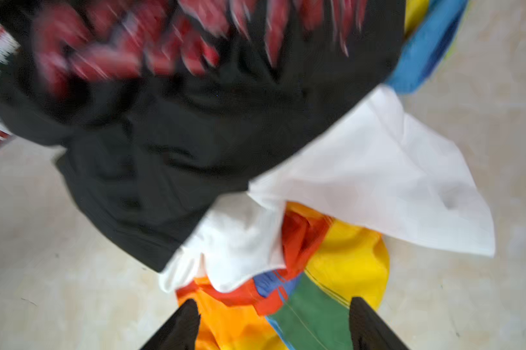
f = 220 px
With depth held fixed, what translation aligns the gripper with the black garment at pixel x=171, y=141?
left by 5.3 cm, up by 5.7 cm

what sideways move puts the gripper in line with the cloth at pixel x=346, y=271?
right by 5.8 cm

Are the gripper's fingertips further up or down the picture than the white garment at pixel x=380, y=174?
down

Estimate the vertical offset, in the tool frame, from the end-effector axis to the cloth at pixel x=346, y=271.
down by 4.3 cm

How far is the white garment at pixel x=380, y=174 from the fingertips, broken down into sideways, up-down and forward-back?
right by 8.0 cm, up by 2.4 cm, forward by 8.6 cm

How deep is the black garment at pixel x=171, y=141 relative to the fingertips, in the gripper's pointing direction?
5.2 cm

